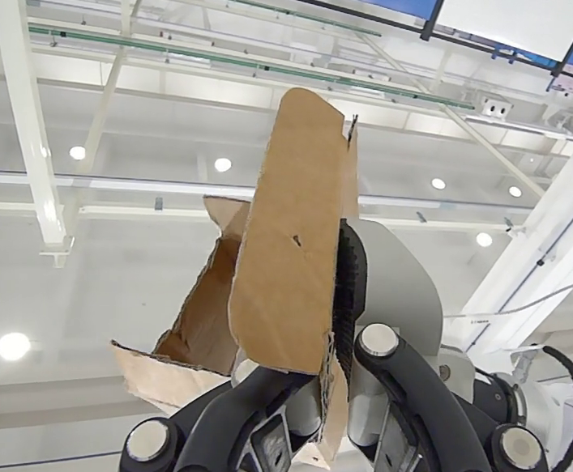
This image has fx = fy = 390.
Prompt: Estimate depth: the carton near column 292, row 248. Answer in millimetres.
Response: ~92 mm

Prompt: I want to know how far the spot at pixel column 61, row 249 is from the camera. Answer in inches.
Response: ~146.8 in

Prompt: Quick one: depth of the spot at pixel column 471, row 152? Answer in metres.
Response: ~4.952 m

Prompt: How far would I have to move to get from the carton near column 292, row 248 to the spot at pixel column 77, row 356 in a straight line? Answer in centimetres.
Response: ~391.4 cm

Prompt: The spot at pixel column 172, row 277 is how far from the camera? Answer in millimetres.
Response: ~3900 mm

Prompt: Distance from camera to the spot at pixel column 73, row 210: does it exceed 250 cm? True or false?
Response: true

